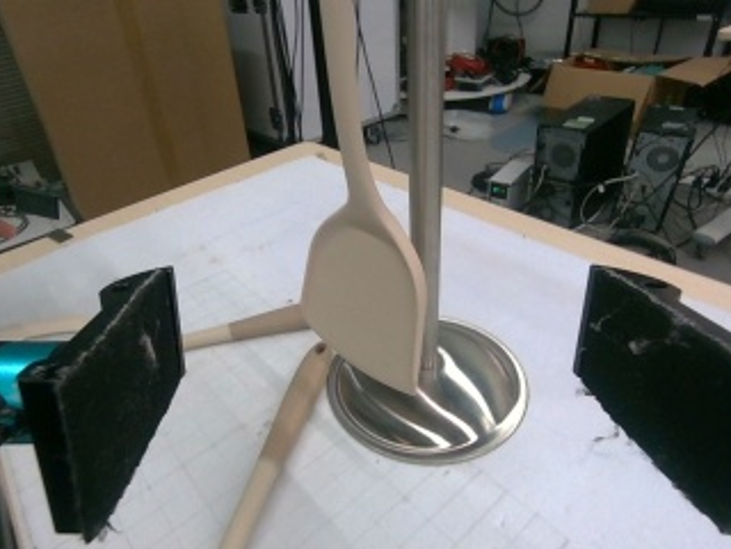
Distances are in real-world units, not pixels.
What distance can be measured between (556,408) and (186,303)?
34.2 centimetres

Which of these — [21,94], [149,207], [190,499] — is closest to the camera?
[190,499]

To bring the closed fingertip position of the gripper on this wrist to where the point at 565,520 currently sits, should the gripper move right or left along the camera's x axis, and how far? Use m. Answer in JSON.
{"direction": "right", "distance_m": 0.113}

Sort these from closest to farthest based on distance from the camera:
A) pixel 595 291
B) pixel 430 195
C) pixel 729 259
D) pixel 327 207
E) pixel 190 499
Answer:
pixel 595 291 < pixel 430 195 < pixel 190 499 < pixel 327 207 < pixel 729 259

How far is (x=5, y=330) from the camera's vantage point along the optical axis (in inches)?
18.19

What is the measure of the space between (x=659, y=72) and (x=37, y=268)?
2590 millimetres

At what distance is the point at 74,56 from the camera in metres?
1.60

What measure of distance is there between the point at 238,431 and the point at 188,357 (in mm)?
100

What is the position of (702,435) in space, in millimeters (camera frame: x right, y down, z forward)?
(46, 22, 72)

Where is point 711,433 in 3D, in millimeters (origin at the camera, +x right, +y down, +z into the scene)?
(46, 21, 70)

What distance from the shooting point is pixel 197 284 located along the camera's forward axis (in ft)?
1.67

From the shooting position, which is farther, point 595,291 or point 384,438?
point 384,438

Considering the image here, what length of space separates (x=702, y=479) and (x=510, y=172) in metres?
1.87

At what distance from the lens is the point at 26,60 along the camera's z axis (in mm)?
1530

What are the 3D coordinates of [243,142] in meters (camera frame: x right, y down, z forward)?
(-0.529, -0.566, 2.101)

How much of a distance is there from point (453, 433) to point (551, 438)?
6.4 centimetres

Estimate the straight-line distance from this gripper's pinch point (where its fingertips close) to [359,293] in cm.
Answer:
17.6

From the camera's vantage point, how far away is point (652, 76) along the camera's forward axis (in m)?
2.20

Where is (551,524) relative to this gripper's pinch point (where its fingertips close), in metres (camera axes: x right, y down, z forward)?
(0.105, 0.135, 0.176)

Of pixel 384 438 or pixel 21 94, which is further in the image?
pixel 21 94

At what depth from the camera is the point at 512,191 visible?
178.2 cm

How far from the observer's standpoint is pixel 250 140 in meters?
2.55

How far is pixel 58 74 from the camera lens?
159.7 cm

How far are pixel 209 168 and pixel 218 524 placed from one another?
1.94 metres

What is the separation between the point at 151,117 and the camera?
1831 millimetres

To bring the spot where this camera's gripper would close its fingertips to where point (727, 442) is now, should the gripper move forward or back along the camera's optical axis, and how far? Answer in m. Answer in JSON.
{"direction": "back", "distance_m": 0.045}
